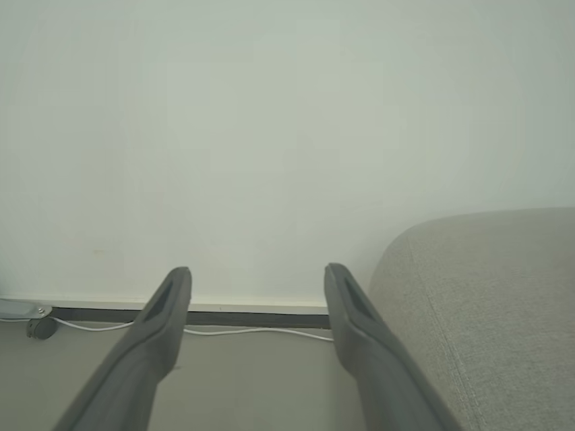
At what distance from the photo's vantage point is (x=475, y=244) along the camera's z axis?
36.5 centimetres

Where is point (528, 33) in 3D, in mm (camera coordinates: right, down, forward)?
(312, -237, 472)

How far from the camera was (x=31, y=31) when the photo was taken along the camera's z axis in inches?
19.82

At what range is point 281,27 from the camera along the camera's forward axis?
19.25 inches

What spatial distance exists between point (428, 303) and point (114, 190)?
57.9 centimetres

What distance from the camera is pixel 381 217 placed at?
616 mm

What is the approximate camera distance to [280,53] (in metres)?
0.504

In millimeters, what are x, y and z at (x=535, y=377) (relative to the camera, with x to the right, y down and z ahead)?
(160, 105, 217)

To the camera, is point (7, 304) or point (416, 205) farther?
point (7, 304)

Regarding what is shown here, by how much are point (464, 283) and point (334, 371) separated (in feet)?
1.337

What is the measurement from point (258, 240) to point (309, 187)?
149 mm

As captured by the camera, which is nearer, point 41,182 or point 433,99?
point 433,99

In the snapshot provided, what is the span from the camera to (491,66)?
494 millimetres

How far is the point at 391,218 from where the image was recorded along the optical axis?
616 mm

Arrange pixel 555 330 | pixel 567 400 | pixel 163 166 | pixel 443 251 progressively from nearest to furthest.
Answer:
pixel 567 400
pixel 555 330
pixel 443 251
pixel 163 166

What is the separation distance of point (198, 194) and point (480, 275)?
1.537ft

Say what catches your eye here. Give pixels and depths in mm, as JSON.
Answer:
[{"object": "seat", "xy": [496, 327], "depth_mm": 261}]

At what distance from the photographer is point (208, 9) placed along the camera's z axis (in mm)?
483
